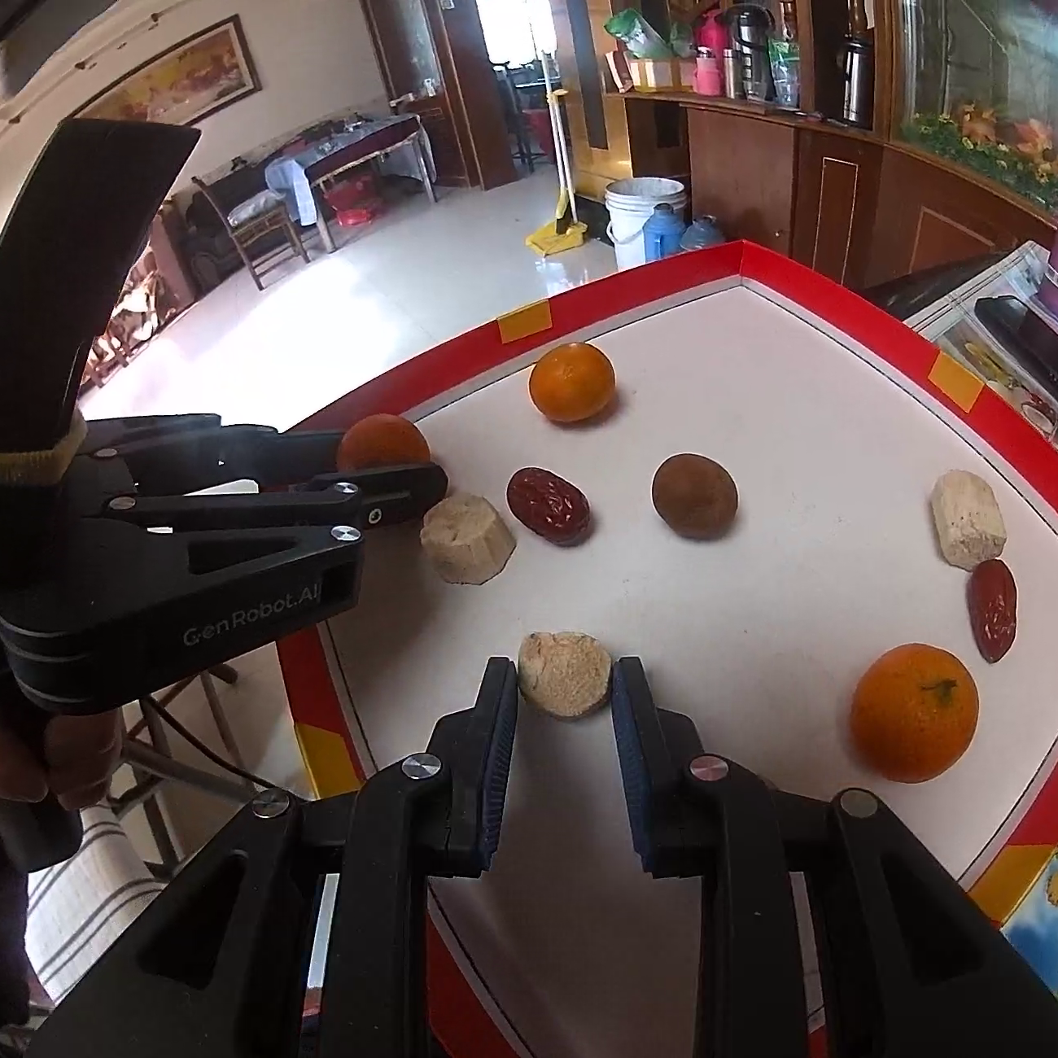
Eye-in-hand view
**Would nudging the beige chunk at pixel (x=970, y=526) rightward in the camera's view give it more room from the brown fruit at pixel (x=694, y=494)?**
yes

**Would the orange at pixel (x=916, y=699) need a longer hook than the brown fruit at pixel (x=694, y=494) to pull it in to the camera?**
no

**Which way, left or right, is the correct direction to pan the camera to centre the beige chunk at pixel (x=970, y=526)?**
right

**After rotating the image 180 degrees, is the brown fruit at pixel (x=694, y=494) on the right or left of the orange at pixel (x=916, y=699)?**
right

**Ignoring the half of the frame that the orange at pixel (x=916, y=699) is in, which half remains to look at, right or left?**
left

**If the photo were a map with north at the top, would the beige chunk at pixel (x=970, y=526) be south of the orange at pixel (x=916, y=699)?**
no

